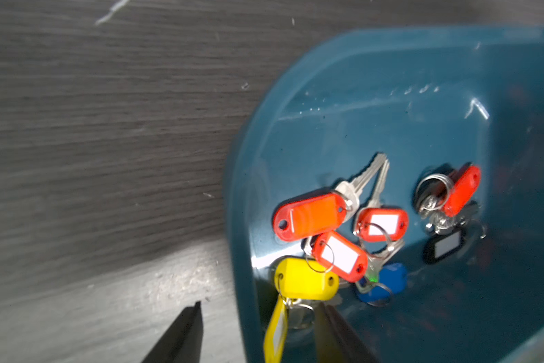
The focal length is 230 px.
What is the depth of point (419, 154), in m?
0.165
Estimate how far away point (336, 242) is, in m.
0.144
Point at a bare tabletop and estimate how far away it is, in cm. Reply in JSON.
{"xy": [62, 151], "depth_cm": 9.6}
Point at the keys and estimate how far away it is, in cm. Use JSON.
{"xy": [339, 237], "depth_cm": 14.5}
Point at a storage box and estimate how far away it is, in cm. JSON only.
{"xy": [382, 98], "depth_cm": 14.5}
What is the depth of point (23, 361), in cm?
10.4
